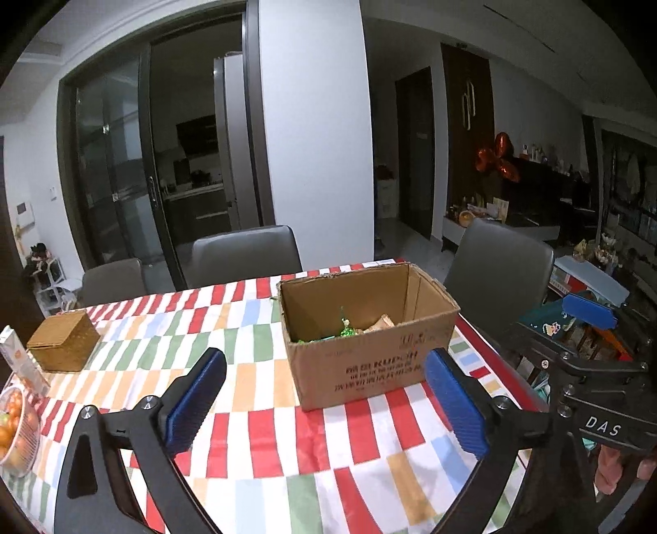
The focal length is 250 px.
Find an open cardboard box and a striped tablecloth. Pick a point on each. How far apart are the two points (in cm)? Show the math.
Open cardboard box: at (381, 362), depth: about 31.3 cm
Striped tablecloth: at (255, 357), depth: about 45.4 cm
Difference in the image plane: about 21.2 cm
Depth difference = 45.4 - 31.3 = 14.1 cm
Distance = sqrt(difference in the image plane^2 + depth difference^2) = sqrt(21.2^2 + 14.1^2) = 25.5 cm
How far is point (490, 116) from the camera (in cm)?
186.6
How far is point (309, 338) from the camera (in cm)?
45.4
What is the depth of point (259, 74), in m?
0.99
